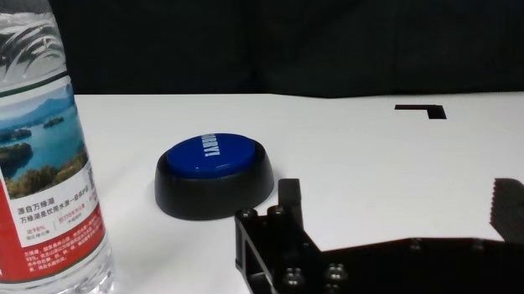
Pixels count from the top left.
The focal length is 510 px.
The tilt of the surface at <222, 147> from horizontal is 18°.
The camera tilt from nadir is 67°.
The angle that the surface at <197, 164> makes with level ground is 10°.
